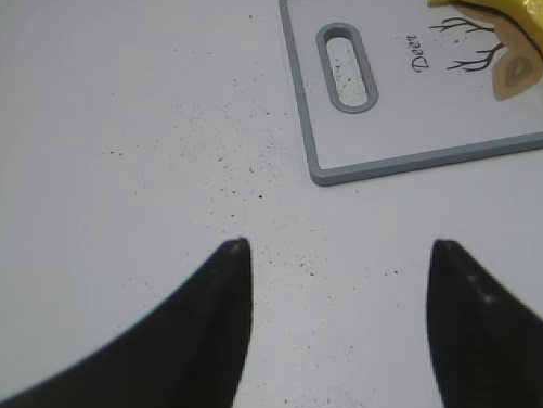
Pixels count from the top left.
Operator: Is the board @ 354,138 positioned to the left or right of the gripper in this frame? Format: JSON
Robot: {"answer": "right"}
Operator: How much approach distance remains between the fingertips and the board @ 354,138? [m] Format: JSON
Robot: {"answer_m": 0.292}
